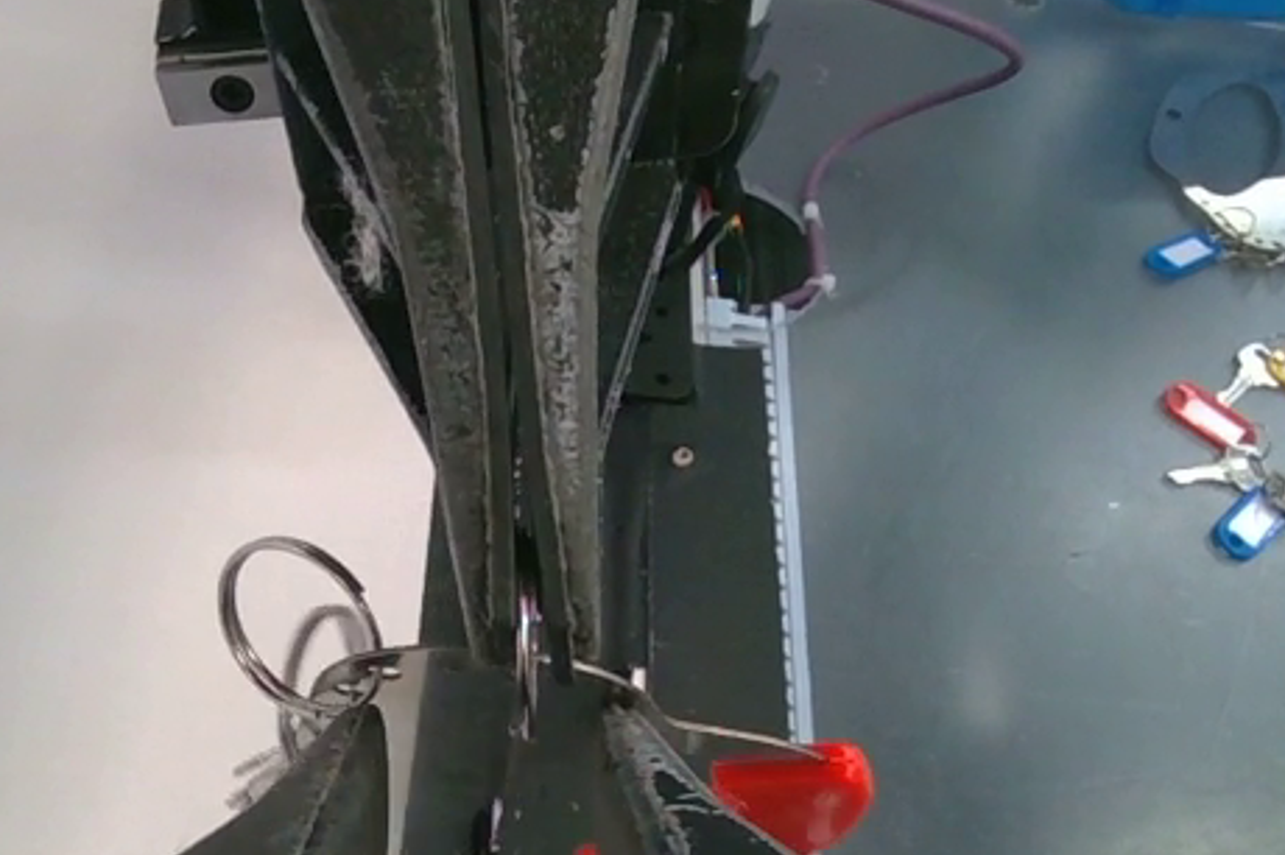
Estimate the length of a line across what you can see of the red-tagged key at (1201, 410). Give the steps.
Real size ≈ 4.8 cm
Endpoints: (1169, 389), (1255, 446)
Size in the image = √((1255 - 1169)² + (446 - 389)²) = 103 px
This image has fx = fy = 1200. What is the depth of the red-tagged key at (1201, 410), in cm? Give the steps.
Depth = focal length × real size / size in the image = 1200 × 4.8 / 103 = 55.9 cm
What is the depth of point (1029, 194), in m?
0.656
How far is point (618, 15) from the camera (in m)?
0.107
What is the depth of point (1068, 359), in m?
0.603
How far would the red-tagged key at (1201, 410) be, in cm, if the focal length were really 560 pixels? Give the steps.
Depth = focal length × real size / size in the image = 560 × 4.8 / 103 = 26.1 cm
